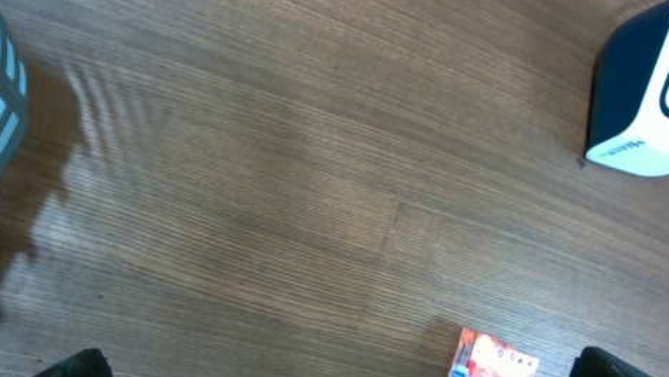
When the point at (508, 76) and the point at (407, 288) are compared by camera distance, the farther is the point at (508, 76).
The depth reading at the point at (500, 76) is 14.7 in.
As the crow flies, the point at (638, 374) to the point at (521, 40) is 14.1 in.
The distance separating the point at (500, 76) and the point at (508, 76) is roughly 0.3 in.
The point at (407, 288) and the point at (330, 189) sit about 3.5 in from each other.
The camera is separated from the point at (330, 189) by 12.6 in.
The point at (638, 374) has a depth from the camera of 3.0 in.
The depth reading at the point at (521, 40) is 15.1 in.
